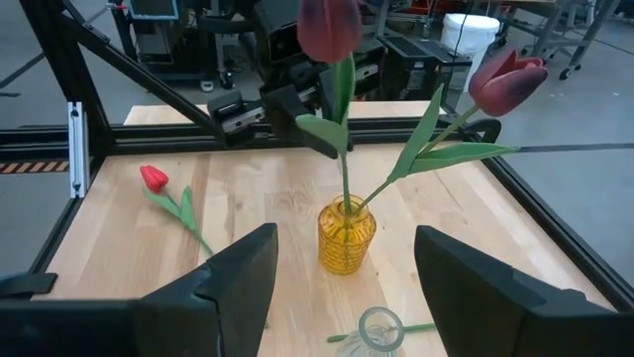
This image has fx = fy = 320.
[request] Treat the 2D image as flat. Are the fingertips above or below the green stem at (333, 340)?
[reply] Above.
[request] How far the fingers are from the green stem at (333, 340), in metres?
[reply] 0.301 metres.
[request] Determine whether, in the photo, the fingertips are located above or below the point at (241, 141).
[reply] Below.
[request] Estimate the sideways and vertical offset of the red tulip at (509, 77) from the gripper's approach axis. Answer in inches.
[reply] Right 4.3 inches, then up 1.8 inches.
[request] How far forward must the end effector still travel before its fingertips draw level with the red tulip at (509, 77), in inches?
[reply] 4.5 inches.
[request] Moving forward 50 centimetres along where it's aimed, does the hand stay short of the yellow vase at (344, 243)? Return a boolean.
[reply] False
